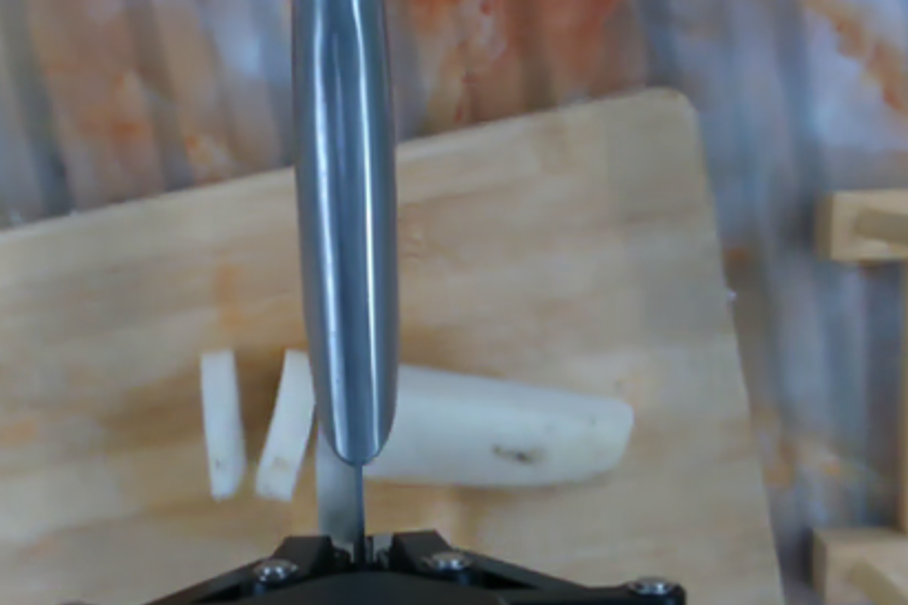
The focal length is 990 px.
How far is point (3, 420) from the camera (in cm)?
32.3
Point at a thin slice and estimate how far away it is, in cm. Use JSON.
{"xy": [217, 361], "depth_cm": 31.2}
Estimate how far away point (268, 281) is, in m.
0.32
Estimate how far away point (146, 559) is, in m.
0.33
